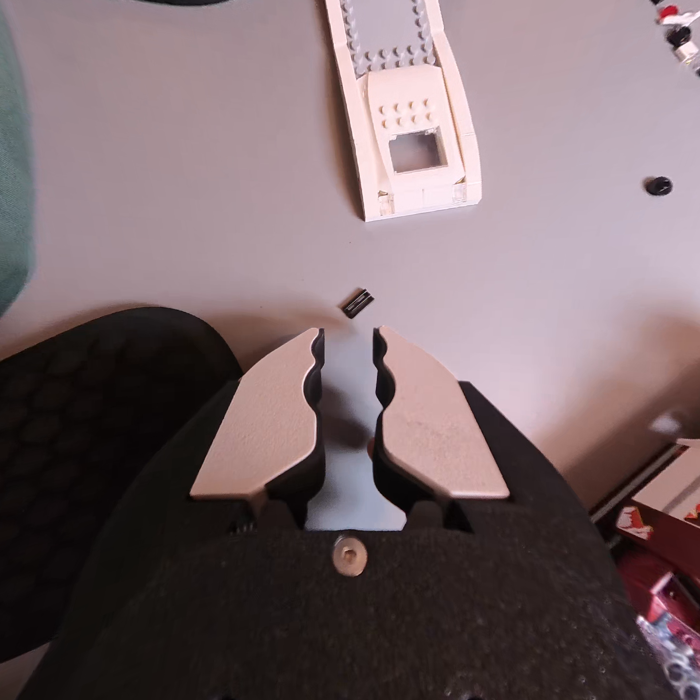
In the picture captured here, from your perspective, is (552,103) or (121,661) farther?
(552,103)

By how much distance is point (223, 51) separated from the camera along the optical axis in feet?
0.569

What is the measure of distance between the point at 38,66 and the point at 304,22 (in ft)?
0.516

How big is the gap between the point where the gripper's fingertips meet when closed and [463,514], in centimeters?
9.7

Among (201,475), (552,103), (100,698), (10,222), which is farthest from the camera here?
(552,103)

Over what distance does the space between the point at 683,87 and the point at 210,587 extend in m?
0.316

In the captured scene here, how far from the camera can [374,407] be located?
0.507 ft

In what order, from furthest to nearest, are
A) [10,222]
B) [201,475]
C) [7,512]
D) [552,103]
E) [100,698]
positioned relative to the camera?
[552,103]
[10,222]
[7,512]
[201,475]
[100,698]

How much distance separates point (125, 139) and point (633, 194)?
29.1 cm

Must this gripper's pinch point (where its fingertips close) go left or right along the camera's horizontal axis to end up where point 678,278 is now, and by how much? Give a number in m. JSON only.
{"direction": "right", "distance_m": 0.181}

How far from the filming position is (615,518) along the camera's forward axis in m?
0.141

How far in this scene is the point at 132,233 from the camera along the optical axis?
16.3 cm

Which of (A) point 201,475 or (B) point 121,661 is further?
(A) point 201,475

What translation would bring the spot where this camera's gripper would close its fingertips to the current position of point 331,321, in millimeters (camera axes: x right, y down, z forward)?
(-9, -7, 15)

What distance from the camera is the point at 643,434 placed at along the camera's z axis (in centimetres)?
15.4

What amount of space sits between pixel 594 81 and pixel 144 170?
0.266 meters

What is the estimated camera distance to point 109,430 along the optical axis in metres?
0.134

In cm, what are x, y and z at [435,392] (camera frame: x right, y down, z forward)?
(2.6, 1.3, 9.0)

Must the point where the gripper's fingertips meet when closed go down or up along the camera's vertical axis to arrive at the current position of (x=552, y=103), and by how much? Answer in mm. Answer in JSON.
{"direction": "up", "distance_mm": 135}

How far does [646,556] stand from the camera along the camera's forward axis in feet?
0.405

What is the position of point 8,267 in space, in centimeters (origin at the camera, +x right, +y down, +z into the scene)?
(-17.3, -4.2, 14.9)

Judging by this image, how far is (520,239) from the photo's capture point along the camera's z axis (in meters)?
0.164

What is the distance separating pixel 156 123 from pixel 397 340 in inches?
7.43

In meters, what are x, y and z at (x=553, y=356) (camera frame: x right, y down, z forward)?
(0.109, 0.004, 0.157)

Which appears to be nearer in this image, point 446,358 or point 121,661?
point 121,661

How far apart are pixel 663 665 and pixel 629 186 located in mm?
219

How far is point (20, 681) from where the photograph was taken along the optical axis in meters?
0.139
